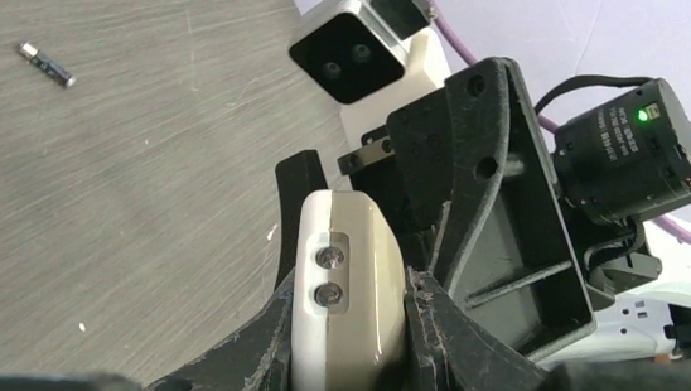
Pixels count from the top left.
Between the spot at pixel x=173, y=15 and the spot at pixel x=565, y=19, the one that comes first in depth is the spot at pixel x=173, y=15.
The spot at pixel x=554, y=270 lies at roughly 18.2cm from the camera.
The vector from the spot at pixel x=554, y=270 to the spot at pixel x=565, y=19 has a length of 61.6cm.
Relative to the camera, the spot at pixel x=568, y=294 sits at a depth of 18.5cm.
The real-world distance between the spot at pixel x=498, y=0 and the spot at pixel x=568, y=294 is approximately 62.5cm.
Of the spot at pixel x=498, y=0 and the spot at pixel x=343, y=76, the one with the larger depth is the spot at pixel x=498, y=0.
